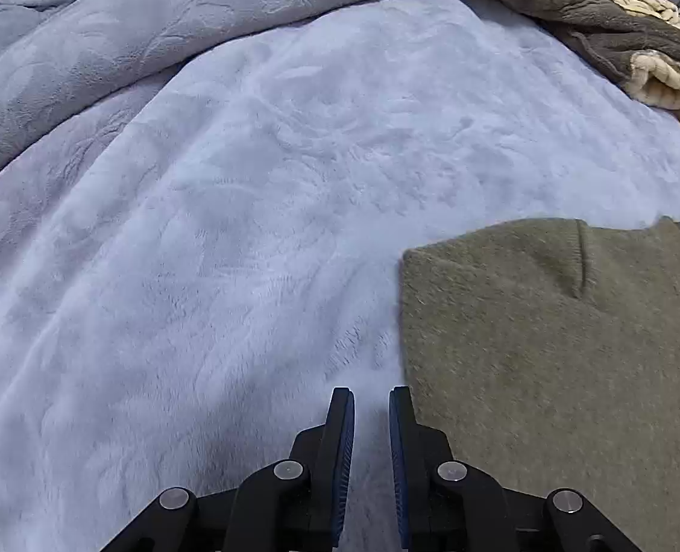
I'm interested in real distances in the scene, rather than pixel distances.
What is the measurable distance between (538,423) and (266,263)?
132 millimetres

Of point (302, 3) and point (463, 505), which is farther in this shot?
point (302, 3)

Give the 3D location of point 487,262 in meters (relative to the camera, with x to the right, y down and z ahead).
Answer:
(0.065, -0.007, 0.156)

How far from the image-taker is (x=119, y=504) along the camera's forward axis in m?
0.107

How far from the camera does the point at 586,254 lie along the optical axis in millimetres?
158

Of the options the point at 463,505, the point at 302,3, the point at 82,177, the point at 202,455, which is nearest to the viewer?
the point at 463,505

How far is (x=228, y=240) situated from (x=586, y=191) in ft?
0.657

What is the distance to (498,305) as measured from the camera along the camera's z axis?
0.148 metres

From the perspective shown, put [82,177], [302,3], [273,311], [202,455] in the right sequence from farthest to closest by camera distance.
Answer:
[302,3] → [82,177] → [273,311] → [202,455]

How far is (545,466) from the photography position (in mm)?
119

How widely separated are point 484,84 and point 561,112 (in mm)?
63

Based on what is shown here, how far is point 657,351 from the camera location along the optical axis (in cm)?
14.0

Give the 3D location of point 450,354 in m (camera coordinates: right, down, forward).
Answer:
(0.043, 0.030, 0.139)

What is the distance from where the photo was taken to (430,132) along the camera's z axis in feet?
0.627

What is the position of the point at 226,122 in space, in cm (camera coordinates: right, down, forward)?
(-6.4, -8.6, 19.1)

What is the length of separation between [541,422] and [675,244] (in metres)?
0.158

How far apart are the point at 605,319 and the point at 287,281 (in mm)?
152

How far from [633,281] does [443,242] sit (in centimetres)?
11.5

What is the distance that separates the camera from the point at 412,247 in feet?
0.524

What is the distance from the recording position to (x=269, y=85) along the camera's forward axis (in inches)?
8.16

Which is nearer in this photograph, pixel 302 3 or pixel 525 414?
pixel 525 414

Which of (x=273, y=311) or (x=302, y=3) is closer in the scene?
(x=273, y=311)

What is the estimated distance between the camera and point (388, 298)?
0.149 meters
